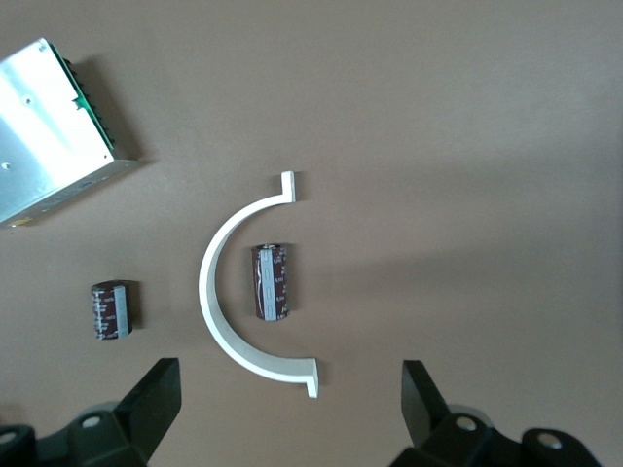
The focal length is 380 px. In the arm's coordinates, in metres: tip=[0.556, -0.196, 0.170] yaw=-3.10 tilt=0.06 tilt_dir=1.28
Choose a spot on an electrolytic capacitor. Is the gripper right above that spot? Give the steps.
Electrolytic capacitor: pixel (271, 280)
Going straight down, the gripper lands at: (307, 278)
Error right in the image ≈ -0.029 m
Error up in the image ≈ 0.006 m
Image right, in the arm's axes = (cos(yaw), sin(yaw)) = (cos(-3.10), sin(-3.10)) = (-0.999, -0.042)
Image up, in the arm's axes = (-sin(yaw), cos(yaw)) = (0.042, -0.999)
Move = error right × image right + error up × image up = -0.029 × (-0.999, -0.042) + 0.006 × (0.042, -0.999) = (0.029, -0.005) m
Goal = tip + move = (0.556, -0.196) + (0.029, -0.005) = (0.585, -0.201) m
Length of the move = √(0.029² + (-0.005)²) = 0.029 m
Lined up (within 0.02 m)? 0.029 ≥ 0.02, so no
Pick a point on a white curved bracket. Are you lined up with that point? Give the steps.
White curved bracket: pixel (208, 281)
Going straight down, the gripper lands at: (307, 278)
Error right in the image ≈ -0.084 m
Error up in the image ≈ 0.003 m
Image right, in the arm's axes = (cos(yaw), sin(yaw)) = (cos(-3.10), sin(-3.10)) = (-0.999, -0.042)
Image up, in the arm's axes = (-sin(yaw), cos(yaw)) = (0.042, -0.999)
Move = error right × image right + error up × image up = -0.084 × (-0.999, -0.042) + 0.003 × (0.042, -0.999) = (0.084, 0.001) m
Goal = tip + move = (0.556, -0.196) + (0.084, 0.001) = (0.640, -0.195) m
Length of the move = √(0.084² + 0.001²) = 0.084 m
Lined up (within 0.02 m)? 0.084 ≥ 0.02, so no
